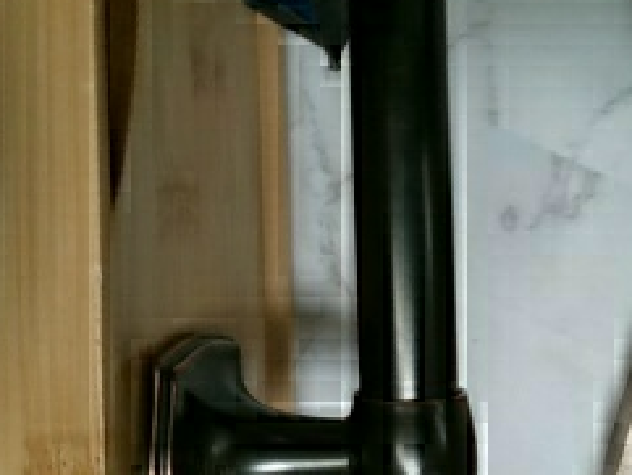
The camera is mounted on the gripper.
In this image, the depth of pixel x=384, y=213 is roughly 16.9 centimetres.
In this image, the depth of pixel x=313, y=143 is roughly 26.1 centimetres.
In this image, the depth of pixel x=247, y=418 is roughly 17.7 centimetres.
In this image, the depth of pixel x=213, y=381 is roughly 18.1 centimetres.
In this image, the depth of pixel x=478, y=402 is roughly 25.4 centimetres.
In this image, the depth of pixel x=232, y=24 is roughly 21.6 centimetres.
